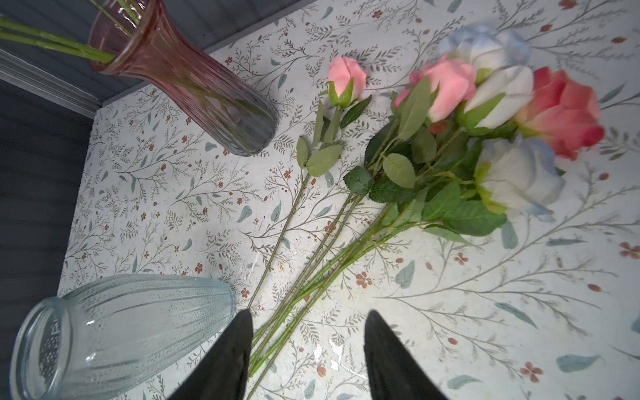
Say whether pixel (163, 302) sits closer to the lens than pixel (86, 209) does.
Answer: Yes.
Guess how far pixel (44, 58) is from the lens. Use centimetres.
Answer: Around 55.1 cm.
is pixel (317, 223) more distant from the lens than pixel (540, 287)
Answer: Yes.
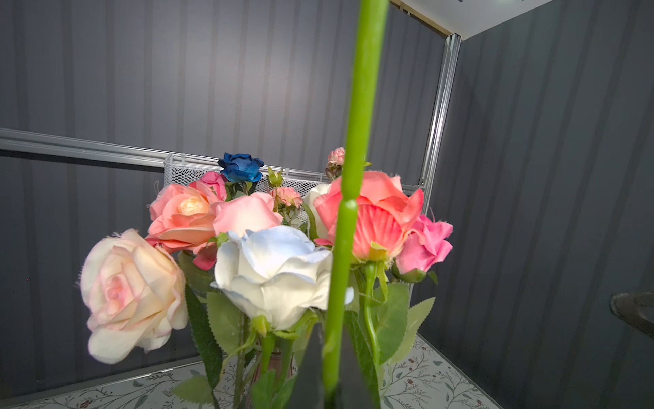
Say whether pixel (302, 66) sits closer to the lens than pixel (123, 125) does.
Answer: No.
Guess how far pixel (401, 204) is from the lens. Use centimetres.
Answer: Around 13.9 cm.
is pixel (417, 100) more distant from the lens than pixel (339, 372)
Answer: Yes.
